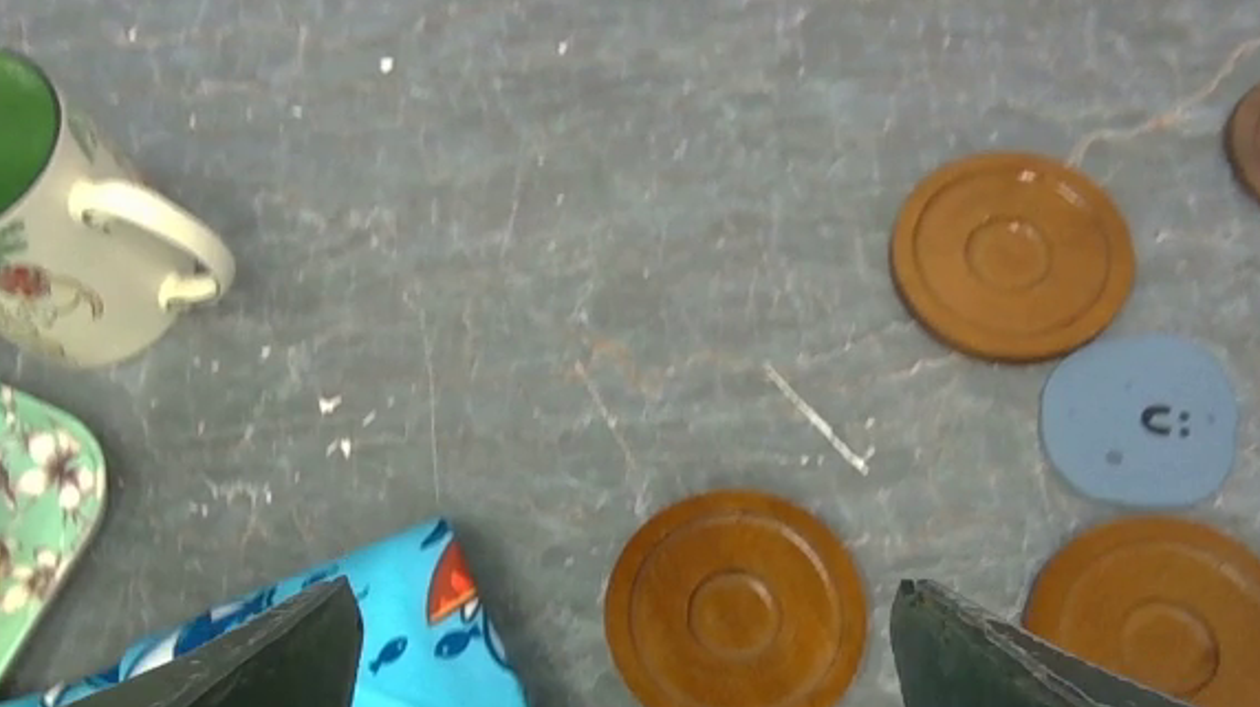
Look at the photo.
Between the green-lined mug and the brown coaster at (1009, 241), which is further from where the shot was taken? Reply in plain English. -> I'd go with the brown coaster.
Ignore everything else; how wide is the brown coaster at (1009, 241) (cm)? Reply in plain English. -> Around 11.0 cm, I'd say.
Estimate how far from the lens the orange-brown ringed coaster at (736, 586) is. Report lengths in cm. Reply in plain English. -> 40.6 cm or so.
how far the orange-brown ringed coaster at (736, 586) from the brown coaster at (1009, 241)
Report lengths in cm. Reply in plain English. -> My estimate is 21.1 cm.
